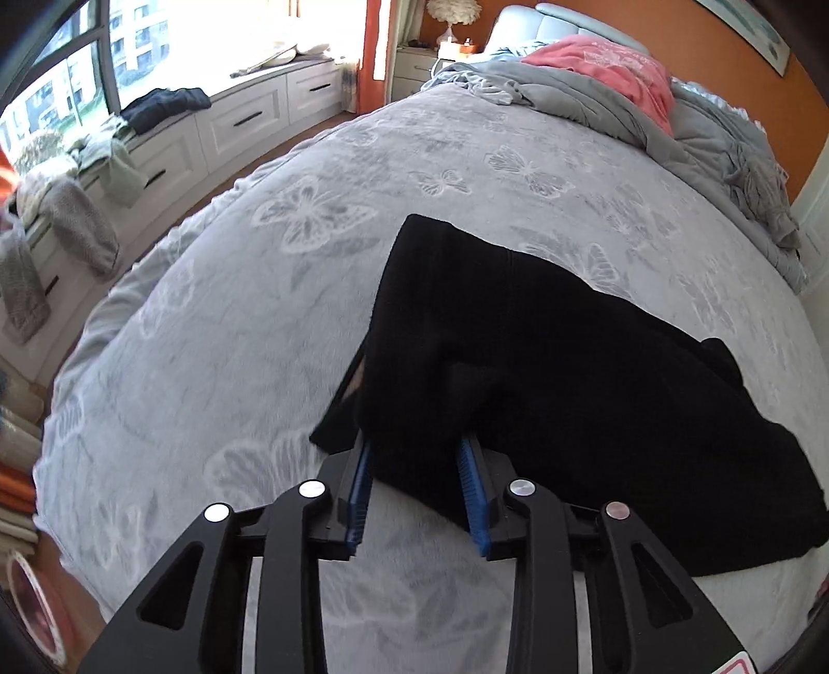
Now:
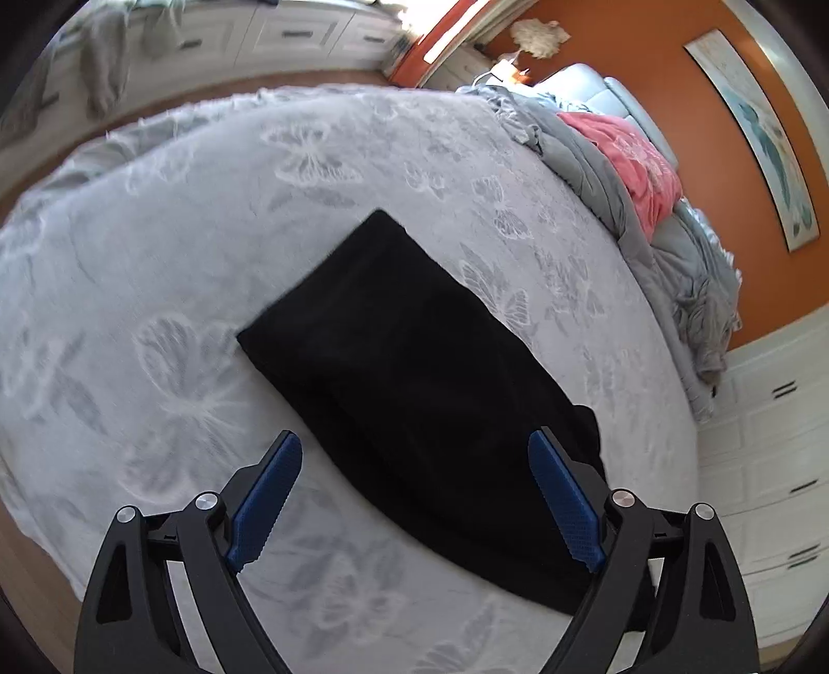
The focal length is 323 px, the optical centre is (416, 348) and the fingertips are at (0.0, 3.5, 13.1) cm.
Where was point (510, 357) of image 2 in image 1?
[625, 322]
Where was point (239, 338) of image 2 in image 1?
[314, 440]
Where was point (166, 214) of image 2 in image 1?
[189, 343]
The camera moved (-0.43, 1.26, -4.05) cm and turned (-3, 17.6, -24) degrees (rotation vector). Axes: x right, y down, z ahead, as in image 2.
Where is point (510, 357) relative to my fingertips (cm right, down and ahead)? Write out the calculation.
Same point in image 1: (625, 322)
Lens distortion: too large to triangulate
Depth by eye ≈ 29.8 cm
Right of the camera ≈ 9.0 cm
Down from the camera ≈ 0.9 cm
Offset = (right, down, depth) − fingertips = (9.0, 0.9, 29.8) − (0.0, 3.5, 13.1) = (9.0, -2.6, 16.7) cm
Between the fingers? no
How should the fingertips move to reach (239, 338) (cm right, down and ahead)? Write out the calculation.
Same point in image 1: (314, 440)
Lens distortion: too large to triangulate
Depth by eye ≈ 17.3 cm
Right of the camera ≈ -10.6 cm
Down from the camera ≈ -0.6 cm
Offset = (right, down, depth) − fingertips = (-10.6, -0.6, 17.3) − (0.0, 3.5, 13.1) = (-10.6, -4.1, 4.2) cm
Between the fingers? no
